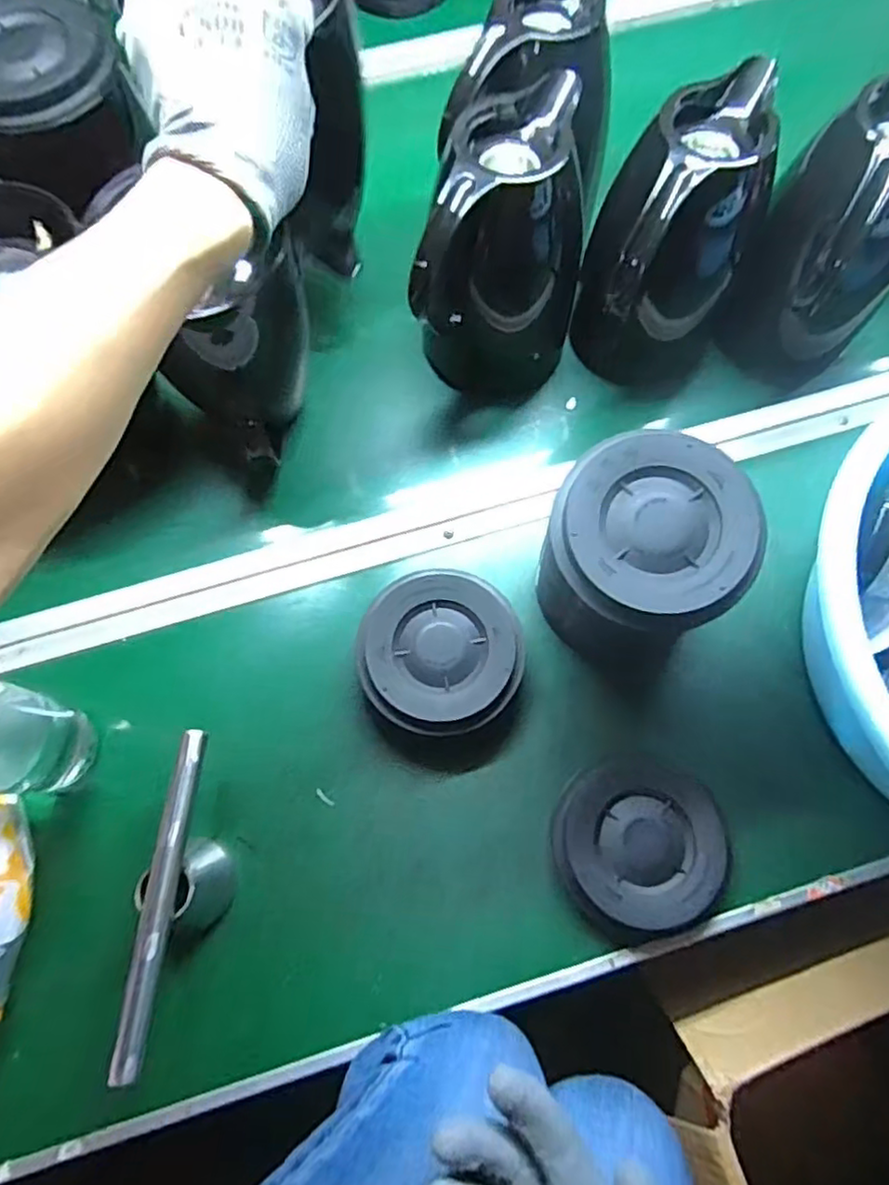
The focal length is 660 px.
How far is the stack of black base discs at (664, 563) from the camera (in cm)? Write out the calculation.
Opposite edges: (644, 430), (644, 666)
True size ≈ 16.3 cm
Apparent size = 666 − 430 = 236 px
Depth = focal length × true size ÷ apparent size = 660 × 16.3 ÷ 236 = 45.6 cm
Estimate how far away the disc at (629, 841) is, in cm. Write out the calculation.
Opposite edges: (640, 760), (640, 943)
True size ≈ 12.8 cm
Apparent size = 943 − 760 = 183 px
Depth = focal length × true size ÷ apparent size = 660 × 12.8 ÷ 183 = 46.2 cm
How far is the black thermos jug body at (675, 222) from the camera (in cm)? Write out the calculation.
Opposite edges: (754, 55), (604, 380)
True size ≈ 27.9 cm
Apparent size = √((754 − 604)² + (380 − 55)²) = 358 px
Depth = focal length × true size ÷ apparent size = 660 × 27.9 ÷ 358 = 51.4 cm
